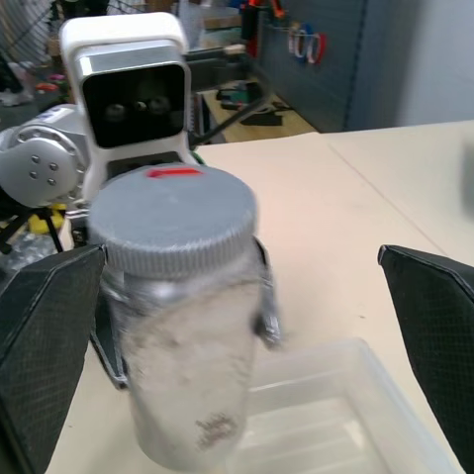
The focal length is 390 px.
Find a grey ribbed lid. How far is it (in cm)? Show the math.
Location: (169, 222)
Endpoints: (89, 221), (255, 221)
Span in pixels = 255 - 89 = 166 px
Real span ~ 4.8 cm
Depth = focal length * real span / span in pixels = 390 * 4.8 / 166 = 11.3 cm
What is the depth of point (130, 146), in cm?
17.5
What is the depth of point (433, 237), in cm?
44.1
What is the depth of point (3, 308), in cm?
6.5
